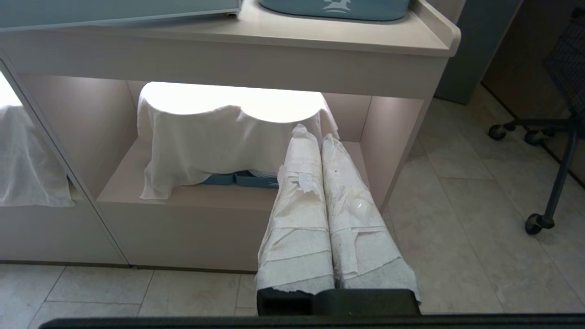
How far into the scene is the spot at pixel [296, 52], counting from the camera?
About 0.546 metres
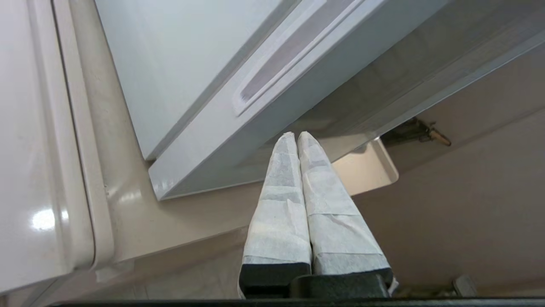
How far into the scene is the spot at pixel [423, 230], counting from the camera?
About 1.858 metres
